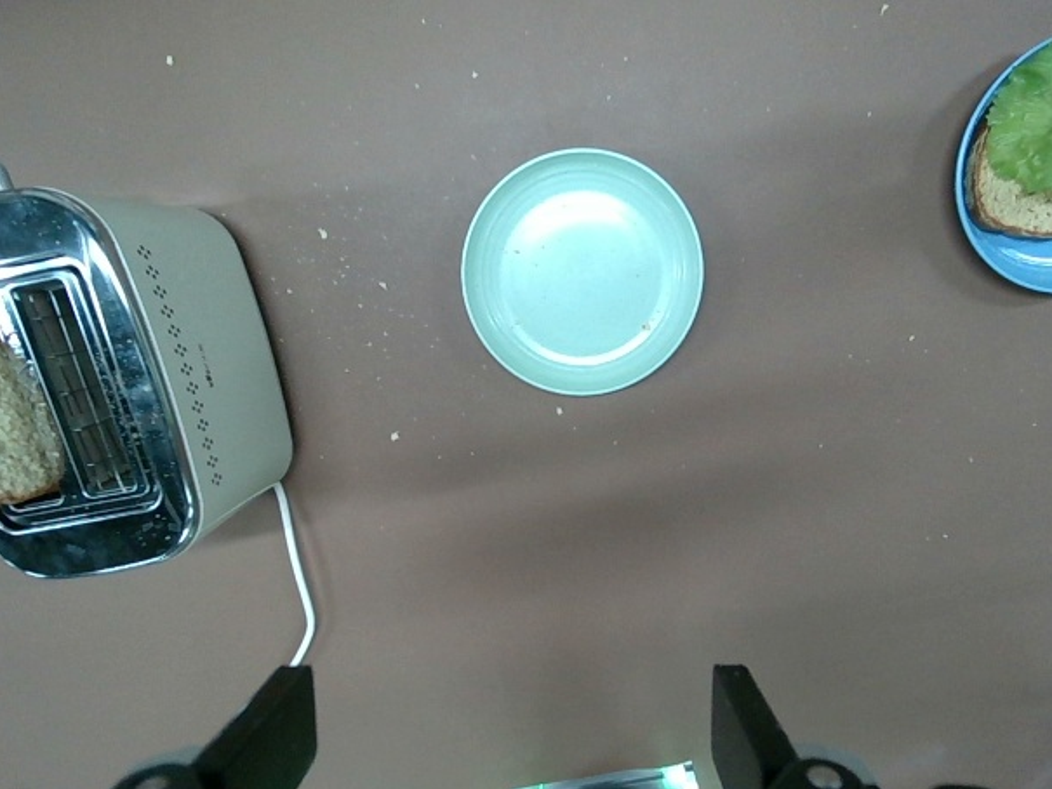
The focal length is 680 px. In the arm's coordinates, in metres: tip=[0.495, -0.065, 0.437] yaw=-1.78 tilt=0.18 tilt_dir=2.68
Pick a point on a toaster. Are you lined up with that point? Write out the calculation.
Toaster: pixel (126, 299)
Going straight down, the gripper lands at: (568, 362)
Gap right in the image ≈ -0.266 m
Gap up in the image ≈ 0.075 m
Image right, in the arm's axes = (cos(yaw), sin(yaw)) = (cos(-1.78), sin(-1.78)) = (-0.208, -0.978)
Image up, in the arm's axes = (-sin(yaw), cos(yaw)) = (0.978, -0.208)
Move = gap right * image right + gap up * image up = -0.266 * (-0.208, -0.978) + 0.075 * (0.978, -0.208) = (0.129, 0.245) m
New position = tip + move = (0.495, -0.065) + (0.129, 0.245) = (0.624, 0.180) m
Distance to move = sqrt(0.129^2 + 0.245^2) = 0.277 m
Lined up (within 0.02 m)? 0.277 >= 0.02, so no
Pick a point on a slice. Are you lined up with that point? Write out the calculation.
Slice: pixel (28, 447)
Going straight down, the gripper lands at: (568, 362)
Gap right in the image ≈ -0.346 m
Gap up in the image ≈ -0.017 m
Image right, in the arm's axes = (cos(yaw), sin(yaw)) = (cos(-1.78), sin(-1.78)) = (-0.208, -0.978)
Image up, in the arm's axes = (-sin(yaw), cos(yaw)) = (0.978, -0.208)
Move = gap right * image right + gap up * image up = -0.346 * (-0.208, -0.978) + (-0.017) * (0.978, -0.208) = (0.055, 0.342) m
New position = tip + move = (0.495, -0.065) + (0.055, 0.342) = (0.550, 0.277) m
Distance to move = sqrt(0.055^2 + 0.342^2) = 0.346 m
Lined up (within 0.02 m)? 0.346 >= 0.02, so no
